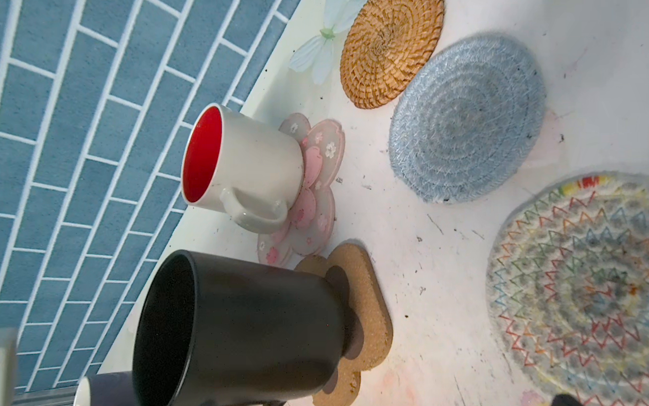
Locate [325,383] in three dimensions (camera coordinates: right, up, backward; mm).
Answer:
(2, -116, -230)

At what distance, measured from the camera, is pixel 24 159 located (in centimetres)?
49.2

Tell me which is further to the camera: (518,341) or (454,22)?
(454,22)

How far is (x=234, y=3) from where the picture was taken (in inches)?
17.35

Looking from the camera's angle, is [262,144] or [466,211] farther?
[262,144]

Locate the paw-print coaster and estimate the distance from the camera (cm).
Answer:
(367,292), 24.1 cm

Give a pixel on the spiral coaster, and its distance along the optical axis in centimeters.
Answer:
(631, 297), 12.3 centimeters

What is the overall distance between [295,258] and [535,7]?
0.26 m

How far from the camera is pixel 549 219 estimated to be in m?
0.16

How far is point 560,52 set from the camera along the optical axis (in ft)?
0.57

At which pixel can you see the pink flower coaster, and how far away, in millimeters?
(323, 157), 321 millimeters

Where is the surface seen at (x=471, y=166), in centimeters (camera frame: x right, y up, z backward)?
(9.2, 2.1, -19.8)

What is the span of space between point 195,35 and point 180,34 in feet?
0.06

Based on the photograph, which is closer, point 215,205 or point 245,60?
point 215,205

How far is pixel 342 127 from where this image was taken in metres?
0.31

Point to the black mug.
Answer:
(247, 328)

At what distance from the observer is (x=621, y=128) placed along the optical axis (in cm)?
14.3

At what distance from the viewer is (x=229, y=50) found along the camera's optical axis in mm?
475

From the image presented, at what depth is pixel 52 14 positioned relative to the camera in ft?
1.32

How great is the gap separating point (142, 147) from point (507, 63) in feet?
1.63

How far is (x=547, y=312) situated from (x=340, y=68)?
0.26m
